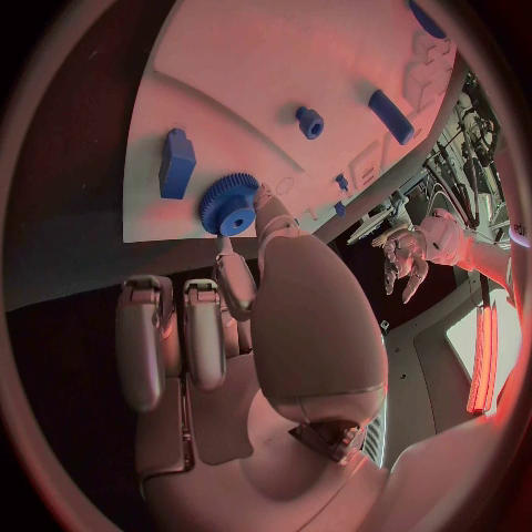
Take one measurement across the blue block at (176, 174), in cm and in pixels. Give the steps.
True size ≈ 3.0 cm
Opposite edges: (173, 198), (182, 130)
Size in the image = √((182 - 173)² + (198 - 130)²) = 69 px
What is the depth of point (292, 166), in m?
0.132
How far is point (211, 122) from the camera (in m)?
0.067
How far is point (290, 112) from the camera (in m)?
0.069
